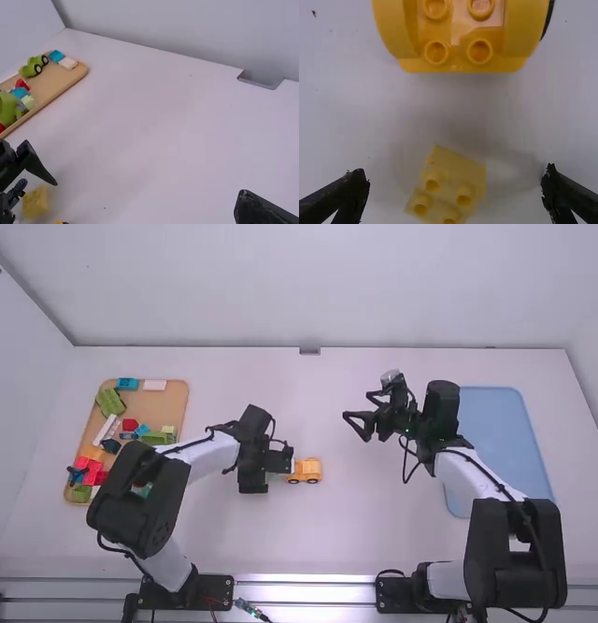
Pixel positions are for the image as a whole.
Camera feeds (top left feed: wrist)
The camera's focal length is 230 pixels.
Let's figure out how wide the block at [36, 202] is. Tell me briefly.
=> I'd say 4.0 cm.
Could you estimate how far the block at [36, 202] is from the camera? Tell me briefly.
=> The camera is 34.4 cm from the block at [36, 202].
